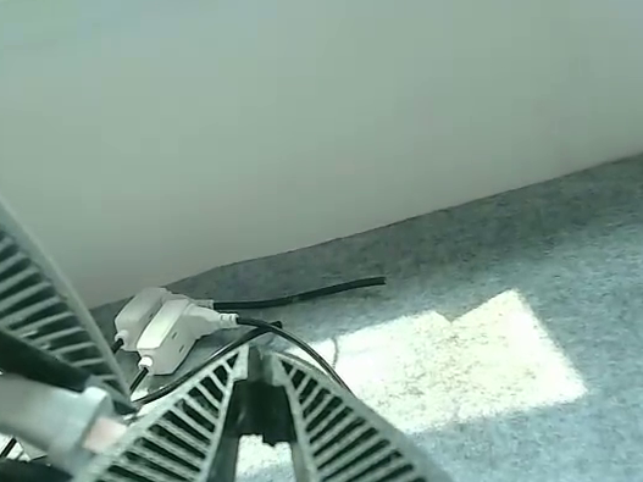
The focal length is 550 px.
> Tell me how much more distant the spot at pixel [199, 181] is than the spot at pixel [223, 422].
The spot at pixel [199, 181] is farther by 15.6 inches.
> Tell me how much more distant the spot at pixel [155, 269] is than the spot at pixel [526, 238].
The spot at pixel [155, 269] is farther by 3.5 inches.
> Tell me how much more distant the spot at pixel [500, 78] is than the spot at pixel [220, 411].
The spot at pixel [500, 78] is farther by 14.4 inches.
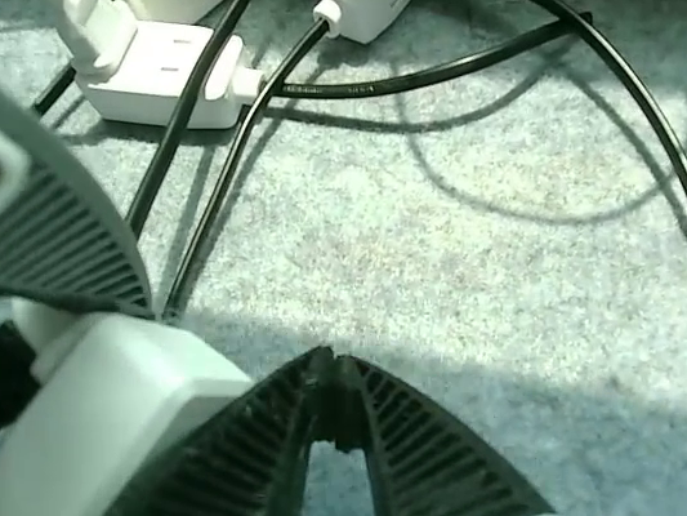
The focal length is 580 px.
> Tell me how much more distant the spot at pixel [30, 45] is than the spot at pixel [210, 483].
The spot at pixel [30, 45] is farther by 5.6 inches.
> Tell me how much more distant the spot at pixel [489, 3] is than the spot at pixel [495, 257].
The spot at pixel [489, 3] is farther by 1.9 inches.
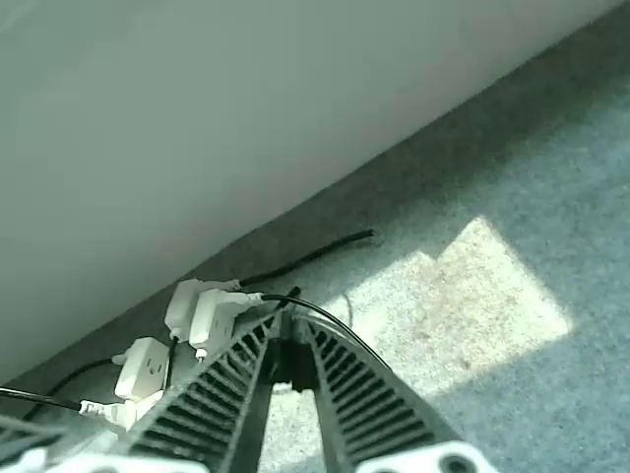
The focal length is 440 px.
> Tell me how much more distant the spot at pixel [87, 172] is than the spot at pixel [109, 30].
The spot at pixel [87, 172] is farther by 2.8 inches.
